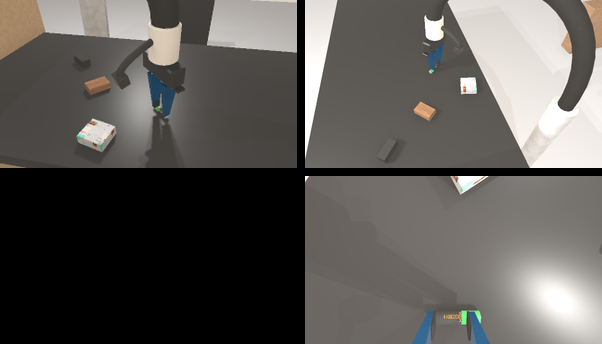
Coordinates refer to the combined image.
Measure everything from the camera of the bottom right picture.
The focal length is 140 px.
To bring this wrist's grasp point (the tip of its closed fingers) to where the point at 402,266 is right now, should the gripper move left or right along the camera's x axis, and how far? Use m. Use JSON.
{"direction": "left", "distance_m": 0.050}

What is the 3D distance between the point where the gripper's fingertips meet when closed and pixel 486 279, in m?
0.056

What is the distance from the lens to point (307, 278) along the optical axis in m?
0.144

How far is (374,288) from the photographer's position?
0.493 ft

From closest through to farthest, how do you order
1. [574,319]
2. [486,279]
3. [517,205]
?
1. [517,205]
2. [486,279]
3. [574,319]

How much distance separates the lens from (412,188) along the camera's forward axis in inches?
4.89

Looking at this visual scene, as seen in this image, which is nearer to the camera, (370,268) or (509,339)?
(370,268)

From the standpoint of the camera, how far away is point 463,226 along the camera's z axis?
0.136 meters

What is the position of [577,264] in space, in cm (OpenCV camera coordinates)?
(13.6, 0.6, 15.3)

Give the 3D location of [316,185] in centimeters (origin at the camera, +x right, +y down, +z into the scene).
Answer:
(-11.8, -6.4, 12.0)

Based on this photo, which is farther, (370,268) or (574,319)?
(574,319)

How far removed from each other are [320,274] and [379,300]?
0.206ft

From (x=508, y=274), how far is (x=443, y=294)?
7.4 cm

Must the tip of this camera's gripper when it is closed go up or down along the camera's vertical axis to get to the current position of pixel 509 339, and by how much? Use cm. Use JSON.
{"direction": "down", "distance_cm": 4.0}

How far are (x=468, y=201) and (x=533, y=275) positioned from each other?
0.350 feet

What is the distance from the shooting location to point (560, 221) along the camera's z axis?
139 millimetres

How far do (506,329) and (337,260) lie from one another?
204 mm

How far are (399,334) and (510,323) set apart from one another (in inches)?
5.38

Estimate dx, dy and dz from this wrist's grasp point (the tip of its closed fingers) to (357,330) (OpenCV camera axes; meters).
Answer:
(-0.111, 0.021, 0.017)

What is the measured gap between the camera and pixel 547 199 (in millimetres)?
132

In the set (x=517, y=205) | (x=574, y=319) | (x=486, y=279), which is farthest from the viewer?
(x=574, y=319)

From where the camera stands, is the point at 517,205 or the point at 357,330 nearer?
the point at 517,205

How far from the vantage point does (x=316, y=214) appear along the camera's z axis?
127 millimetres

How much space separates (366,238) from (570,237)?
0.205 meters

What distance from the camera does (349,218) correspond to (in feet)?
0.424

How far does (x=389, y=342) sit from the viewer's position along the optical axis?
0.172 metres

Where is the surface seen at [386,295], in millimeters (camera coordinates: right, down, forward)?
(-74, 39, 153)
